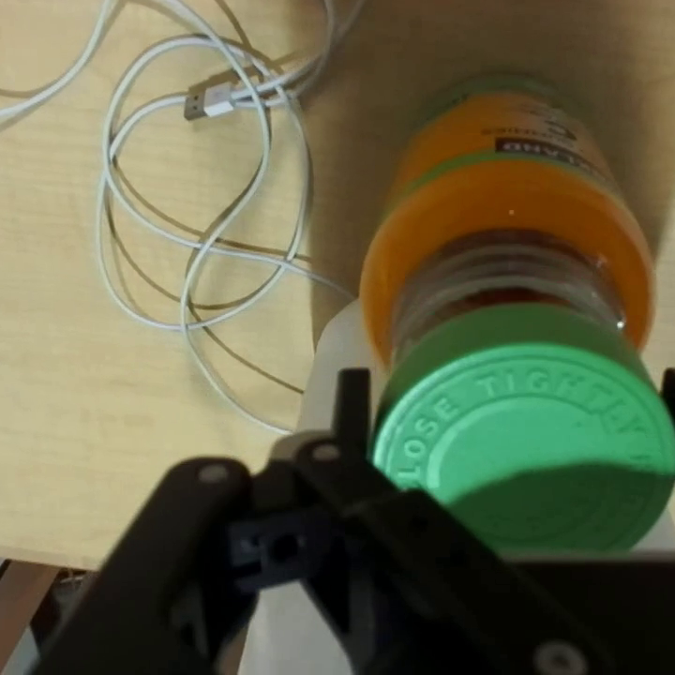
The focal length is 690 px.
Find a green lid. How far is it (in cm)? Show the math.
Pixel: (525, 427)
Opposite edges: (413, 347), (663, 509)
Span in pixels = sqrt((663 - 413)^2 + (509 - 347)^2) = 298 px
True span ≈ 6.5 cm
Distance from the camera = focal length * true span / span in pixels = 690 * 6.5 / 298 = 15.1 cm
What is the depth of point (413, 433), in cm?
14.3
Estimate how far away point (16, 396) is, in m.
0.45
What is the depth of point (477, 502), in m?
0.15
